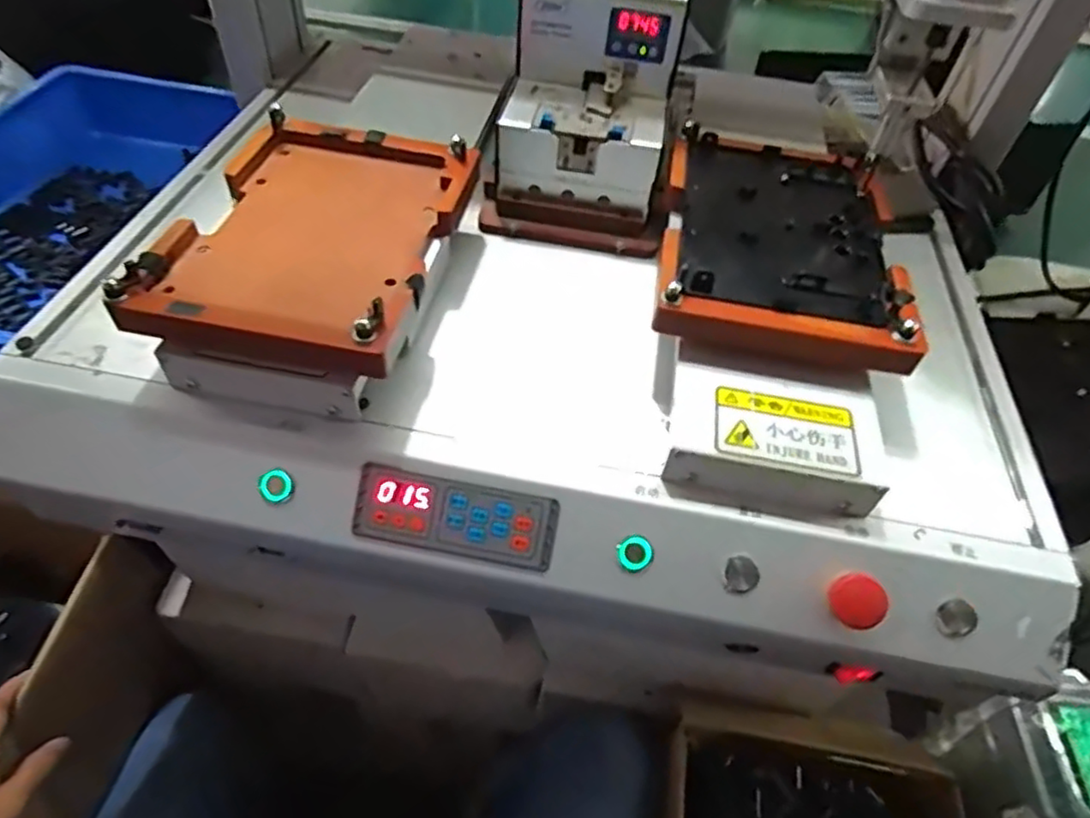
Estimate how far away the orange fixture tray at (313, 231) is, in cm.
44.3
